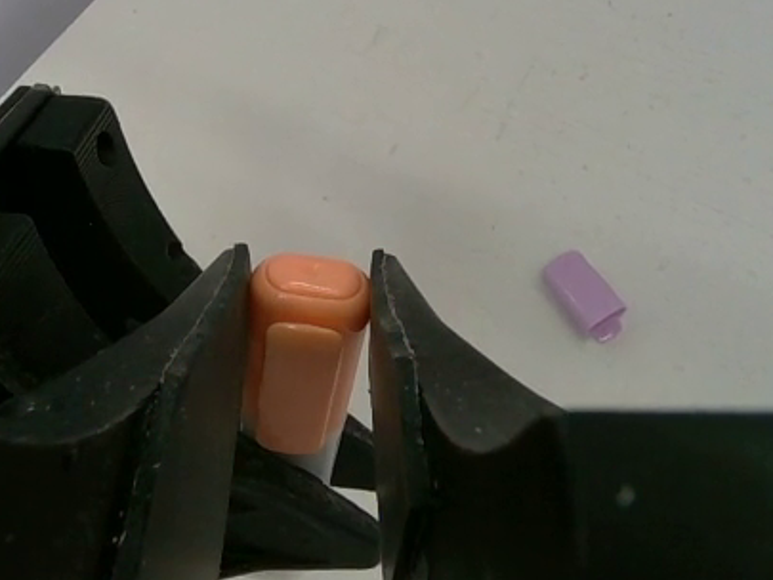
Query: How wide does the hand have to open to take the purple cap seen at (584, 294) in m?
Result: 0.024
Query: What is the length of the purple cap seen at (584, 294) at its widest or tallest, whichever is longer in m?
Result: 0.046
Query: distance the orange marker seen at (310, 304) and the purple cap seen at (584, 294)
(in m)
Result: 0.260
